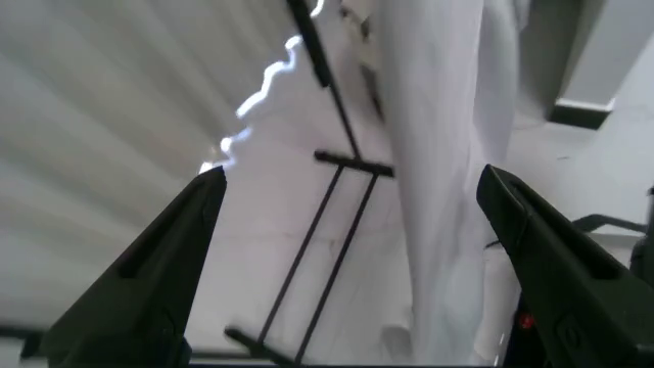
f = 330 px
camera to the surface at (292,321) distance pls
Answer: Roughly 41.9 in.
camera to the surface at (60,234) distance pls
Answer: Roughly 39.6 in.
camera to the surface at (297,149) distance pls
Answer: Roughly 54.7 in.
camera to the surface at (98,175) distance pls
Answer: Roughly 41.6 in.
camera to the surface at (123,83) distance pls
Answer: Roughly 40.9 in.
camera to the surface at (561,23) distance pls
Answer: Roughly 52.3 in.
